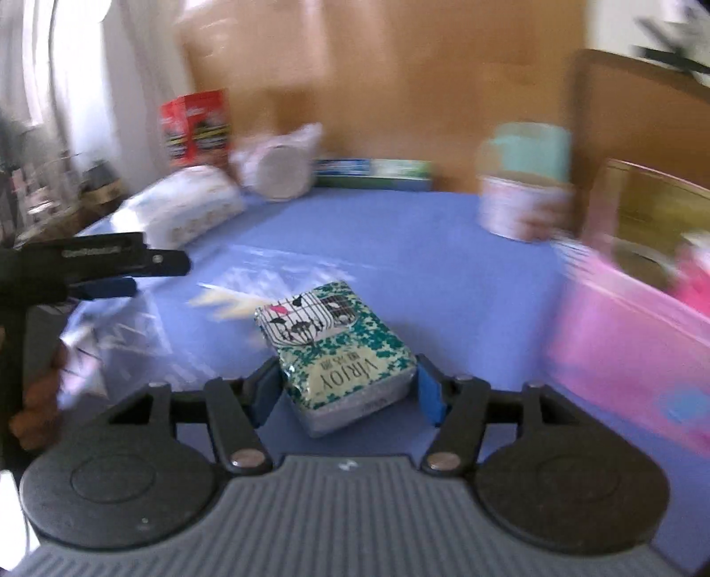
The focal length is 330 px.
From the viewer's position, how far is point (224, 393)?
0.08 metres

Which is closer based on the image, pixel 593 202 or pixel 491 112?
pixel 593 202

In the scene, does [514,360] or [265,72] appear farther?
[265,72]

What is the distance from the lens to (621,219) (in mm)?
274

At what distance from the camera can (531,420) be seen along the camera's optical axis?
0.07 m

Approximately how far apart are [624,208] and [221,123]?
23.17 inches

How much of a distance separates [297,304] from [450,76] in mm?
419

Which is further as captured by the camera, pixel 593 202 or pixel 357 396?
pixel 593 202

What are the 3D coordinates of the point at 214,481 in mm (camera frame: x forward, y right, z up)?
(48, -24, -35)

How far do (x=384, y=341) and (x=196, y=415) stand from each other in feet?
0.26

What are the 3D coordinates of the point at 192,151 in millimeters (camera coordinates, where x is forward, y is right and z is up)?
(445, -239, 208)

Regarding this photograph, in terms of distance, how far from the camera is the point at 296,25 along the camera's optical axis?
1.396 ft

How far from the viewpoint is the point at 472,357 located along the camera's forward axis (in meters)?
0.17

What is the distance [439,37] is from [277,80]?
29.6 centimetres

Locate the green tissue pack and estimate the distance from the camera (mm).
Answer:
[340,351], 130 mm

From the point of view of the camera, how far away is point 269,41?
46.0cm

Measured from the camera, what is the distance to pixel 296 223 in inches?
14.39

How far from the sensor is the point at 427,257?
268 millimetres
